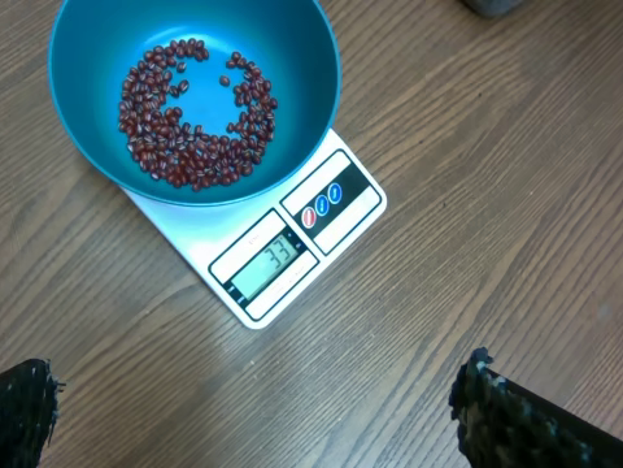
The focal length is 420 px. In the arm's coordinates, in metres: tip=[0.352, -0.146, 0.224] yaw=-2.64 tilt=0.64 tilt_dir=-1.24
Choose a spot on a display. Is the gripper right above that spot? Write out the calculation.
Display: pixel (270, 255)
Going straight down, the gripper lands at: (221, 331)
Offset right in the image ≈ 0.033 m
Offset up in the image ≈ 0.056 m
Image right, in the arm's axes = (cos(yaw), sin(yaw)) = (cos(-2.64), sin(-2.64)) = (-0.877, -0.481)
Image up, in the arm's axes = (-sin(yaw), cos(yaw)) = (0.481, -0.877)
Move = offset right × image right + offset up × image up = 0.033 × (-0.877, -0.481) + 0.056 × (0.481, -0.877) = (-0.002, -0.065) m
Target = tip + move = (0.352, -0.146) + (-0.002, -0.065) = (0.350, -0.211) m
Length of the move = √((-0.002)² + (-0.065)²) = 0.065 m
Lined up (within 0.02 m)? 0.065 ≥ 0.02, so no
